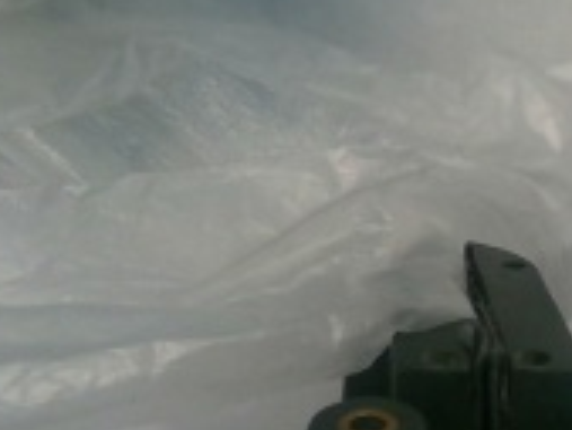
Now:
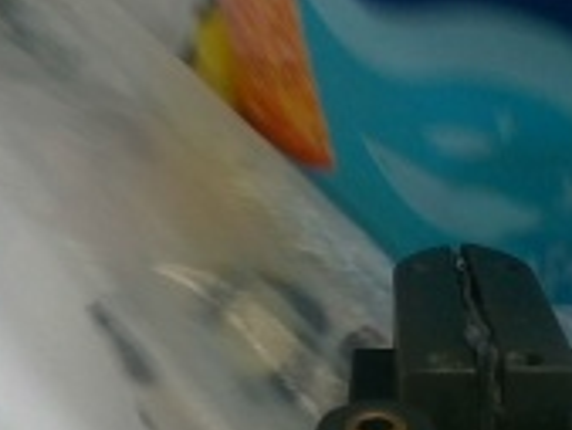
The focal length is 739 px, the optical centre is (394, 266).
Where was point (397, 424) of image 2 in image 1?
on the gripper
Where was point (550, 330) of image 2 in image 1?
on the gripper
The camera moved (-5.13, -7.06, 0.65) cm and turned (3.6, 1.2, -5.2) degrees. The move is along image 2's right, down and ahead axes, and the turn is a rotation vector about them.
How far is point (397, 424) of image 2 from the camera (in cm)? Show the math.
Same point in image 1: it moves with the camera, so can't triangulate
Estimated depth ≈ 7.2 cm
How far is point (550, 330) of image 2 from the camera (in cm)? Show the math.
Same point in image 1: it moves with the camera, so can't triangulate
Estimated depth ≈ 8.3 cm
